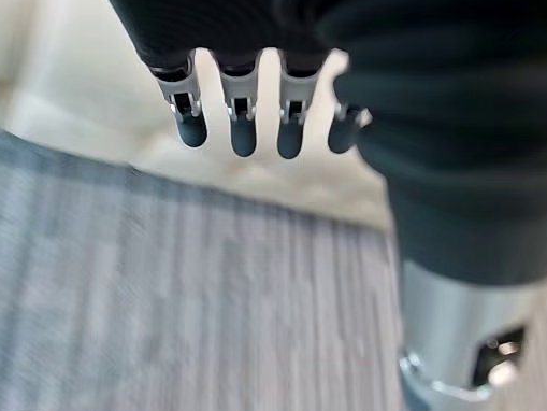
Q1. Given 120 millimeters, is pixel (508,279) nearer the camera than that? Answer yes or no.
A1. Yes

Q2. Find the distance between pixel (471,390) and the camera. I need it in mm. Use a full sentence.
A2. Pixel (471,390) sits 76 millimeters from the camera.

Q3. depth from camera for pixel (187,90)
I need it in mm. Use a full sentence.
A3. Relative to the camera, pixel (187,90) sits at a depth of 156 millimeters.

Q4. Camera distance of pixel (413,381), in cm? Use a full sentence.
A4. The range from the camera to pixel (413,381) is 8.5 centimeters.

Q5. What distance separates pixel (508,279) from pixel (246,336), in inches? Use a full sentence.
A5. The real-world distance between pixel (508,279) and pixel (246,336) is approximately 30.6 inches.

